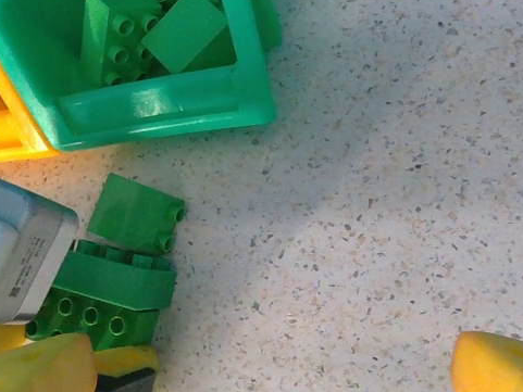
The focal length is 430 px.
Prompt: Which side of the image, right or left, is farther from the green lego at 135,215?
Response: right

Prompt: If this photo were printed across a two-page spread, which page would the green lego at 135,215 be on, right or left?
Response: left

